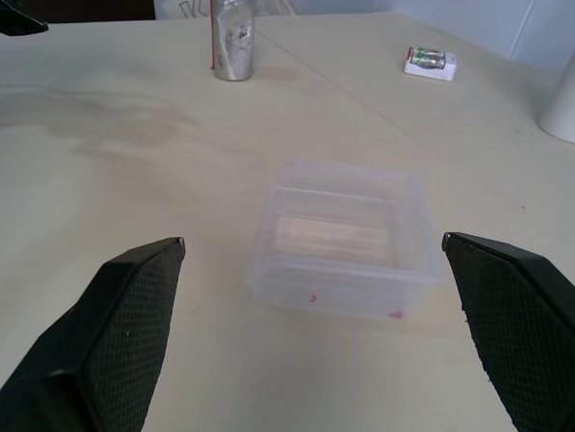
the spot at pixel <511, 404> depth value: 7.3 cm
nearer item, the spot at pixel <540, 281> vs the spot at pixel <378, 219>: The spot at pixel <540, 281>
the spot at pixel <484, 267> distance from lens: 8.4 cm
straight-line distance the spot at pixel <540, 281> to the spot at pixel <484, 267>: 1.6 cm
